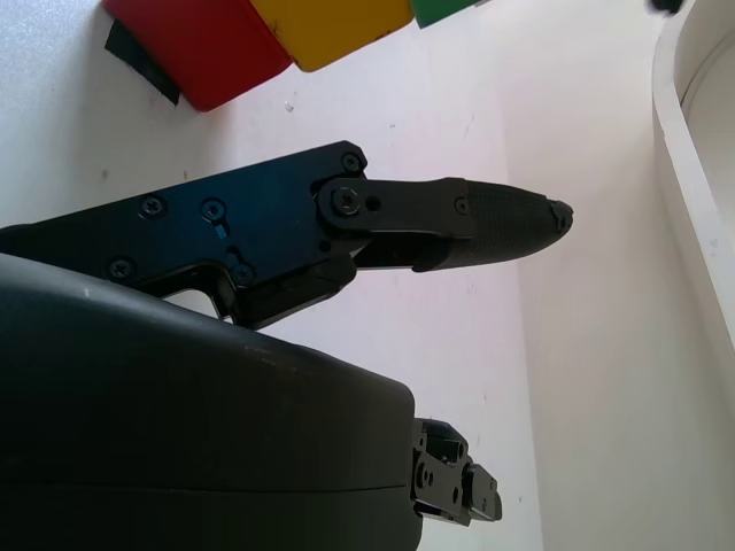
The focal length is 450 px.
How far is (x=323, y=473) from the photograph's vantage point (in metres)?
0.071

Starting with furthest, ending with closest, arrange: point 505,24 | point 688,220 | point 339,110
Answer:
point 505,24 → point 688,220 → point 339,110

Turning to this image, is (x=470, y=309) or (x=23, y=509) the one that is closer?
(x=23, y=509)

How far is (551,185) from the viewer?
2.253 ft

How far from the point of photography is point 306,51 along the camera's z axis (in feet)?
0.486

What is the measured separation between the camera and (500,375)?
404mm

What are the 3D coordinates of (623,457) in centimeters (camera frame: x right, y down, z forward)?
(29.9, 21.9, 54.3)

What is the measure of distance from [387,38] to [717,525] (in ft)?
1.957

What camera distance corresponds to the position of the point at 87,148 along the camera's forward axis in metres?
0.132

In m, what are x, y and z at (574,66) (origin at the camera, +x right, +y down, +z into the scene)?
(0.326, -0.348, 0.737)

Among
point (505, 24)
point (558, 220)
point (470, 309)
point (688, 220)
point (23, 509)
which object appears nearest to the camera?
point (23, 509)

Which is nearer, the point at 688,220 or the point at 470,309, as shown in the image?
the point at 470,309

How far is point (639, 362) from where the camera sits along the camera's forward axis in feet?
1.868

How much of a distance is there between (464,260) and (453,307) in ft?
0.805

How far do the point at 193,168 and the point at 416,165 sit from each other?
20.9 centimetres

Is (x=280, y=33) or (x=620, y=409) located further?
(x=620, y=409)

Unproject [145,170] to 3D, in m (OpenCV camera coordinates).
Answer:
(-0.076, -0.035, 0.146)

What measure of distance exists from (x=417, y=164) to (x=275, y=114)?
0.157 metres

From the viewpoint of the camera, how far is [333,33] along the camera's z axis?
0.143 meters

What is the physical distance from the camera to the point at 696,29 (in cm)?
61.0

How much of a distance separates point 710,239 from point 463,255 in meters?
0.518

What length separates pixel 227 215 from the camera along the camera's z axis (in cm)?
8.2

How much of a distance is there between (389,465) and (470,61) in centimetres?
60.8
